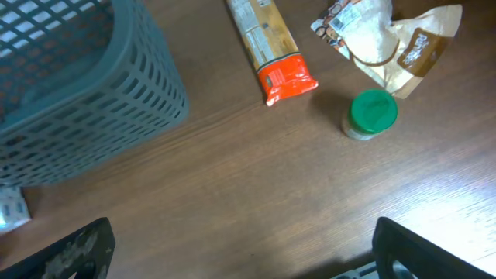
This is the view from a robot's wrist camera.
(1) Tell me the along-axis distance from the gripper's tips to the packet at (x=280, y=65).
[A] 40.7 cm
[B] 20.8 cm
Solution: [A] 40.7 cm
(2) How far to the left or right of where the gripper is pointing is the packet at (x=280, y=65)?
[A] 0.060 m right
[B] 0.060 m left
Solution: [A] 0.060 m right
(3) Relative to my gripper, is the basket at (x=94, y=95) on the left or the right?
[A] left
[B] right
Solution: [A] left
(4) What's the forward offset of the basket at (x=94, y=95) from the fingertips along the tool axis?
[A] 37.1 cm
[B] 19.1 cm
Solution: [B] 19.1 cm
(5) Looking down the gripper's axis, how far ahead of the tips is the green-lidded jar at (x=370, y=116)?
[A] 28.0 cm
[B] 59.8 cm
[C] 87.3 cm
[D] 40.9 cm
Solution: [A] 28.0 cm
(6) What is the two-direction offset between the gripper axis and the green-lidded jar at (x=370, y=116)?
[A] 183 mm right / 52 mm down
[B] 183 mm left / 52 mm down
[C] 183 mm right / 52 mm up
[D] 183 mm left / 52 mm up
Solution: [A] 183 mm right / 52 mm down
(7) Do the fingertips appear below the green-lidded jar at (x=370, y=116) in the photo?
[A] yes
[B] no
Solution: [A] yes
